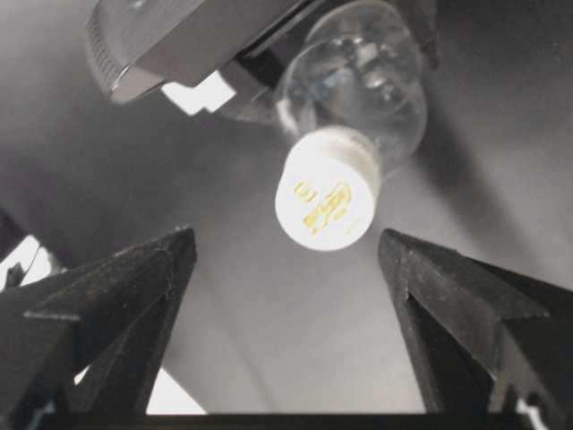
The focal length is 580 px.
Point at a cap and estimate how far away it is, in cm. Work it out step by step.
Pixel: (331, 181)
Endpoints: (314, 249), (343, 127)
Size in pixels = √((343 − 314)² + (249 − 127)²) = 125 px
True size ≈ 4.1 cm
Distance from the camera = focal length × true size ÷ size in pixels = 580 × 4.1 ÷ 125 = 19.0 cm
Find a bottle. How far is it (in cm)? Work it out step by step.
Pixel: (351, 100)
Endpoints: (279, 126), (424, 124)
Size in pixels = √((424 − 279)² + (126 − 124)²) = 145 px
True size ≈ 6.1 cm
Distance from the camera = focal length × true size ÷ size in pixels = 580 × 6.1 ÷ 145 = 24.4 cm
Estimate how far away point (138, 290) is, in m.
0.12
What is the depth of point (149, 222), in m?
0.44
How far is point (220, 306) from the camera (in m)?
0.46
